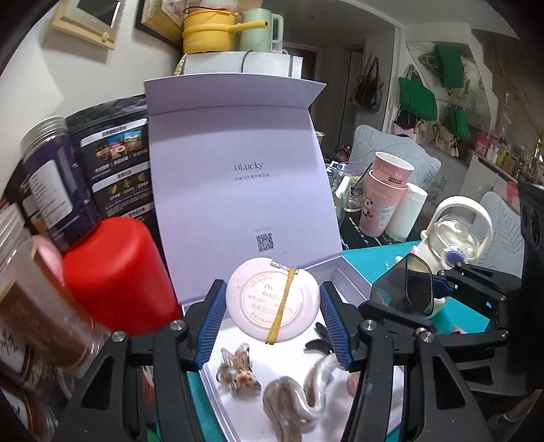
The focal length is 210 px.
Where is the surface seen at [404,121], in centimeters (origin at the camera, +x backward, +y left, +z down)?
(-139.8, -120.1, -97.7)

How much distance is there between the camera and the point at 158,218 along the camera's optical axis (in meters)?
0.193

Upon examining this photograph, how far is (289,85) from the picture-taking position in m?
0.214

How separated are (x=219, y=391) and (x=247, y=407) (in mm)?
35

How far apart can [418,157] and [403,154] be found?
0.230 ft

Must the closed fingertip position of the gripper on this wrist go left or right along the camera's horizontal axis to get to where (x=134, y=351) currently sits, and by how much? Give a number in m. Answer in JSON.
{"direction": "left", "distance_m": 0.055}

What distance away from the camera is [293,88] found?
0.221 m

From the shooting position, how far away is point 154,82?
0.145 m

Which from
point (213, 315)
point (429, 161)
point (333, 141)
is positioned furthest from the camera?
point (333, 141)

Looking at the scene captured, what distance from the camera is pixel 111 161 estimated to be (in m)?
0.173

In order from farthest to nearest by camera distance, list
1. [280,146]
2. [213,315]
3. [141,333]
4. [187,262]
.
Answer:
[280,146] → [187,262] → [141,333] → [213,315]

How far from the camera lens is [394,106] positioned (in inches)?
53.56

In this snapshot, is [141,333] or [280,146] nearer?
[141,333]

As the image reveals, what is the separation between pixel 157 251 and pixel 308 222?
0.178m

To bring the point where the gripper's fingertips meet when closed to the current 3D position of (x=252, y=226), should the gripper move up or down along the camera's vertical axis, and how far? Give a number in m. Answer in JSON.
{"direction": "up", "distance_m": 0.038}

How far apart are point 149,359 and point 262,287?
70 mm

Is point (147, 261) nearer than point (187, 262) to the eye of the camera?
Yes

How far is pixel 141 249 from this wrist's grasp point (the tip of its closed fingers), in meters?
0.107

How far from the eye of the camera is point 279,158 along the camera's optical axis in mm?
247

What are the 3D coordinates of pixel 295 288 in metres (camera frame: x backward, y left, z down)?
(-0.111, -0.013, 0.032)

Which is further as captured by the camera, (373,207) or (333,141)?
(333,141)

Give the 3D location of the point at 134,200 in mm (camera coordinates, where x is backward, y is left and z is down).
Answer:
(-205, 161, -35)

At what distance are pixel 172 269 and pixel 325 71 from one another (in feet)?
12.135

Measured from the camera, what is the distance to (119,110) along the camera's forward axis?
0.161 metres

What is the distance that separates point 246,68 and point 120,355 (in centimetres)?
93.2

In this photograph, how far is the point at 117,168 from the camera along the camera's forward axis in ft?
0.592

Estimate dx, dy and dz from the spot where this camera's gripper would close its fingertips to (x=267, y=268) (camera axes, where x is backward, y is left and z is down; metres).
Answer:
(0.014, 0.002, -0.013)
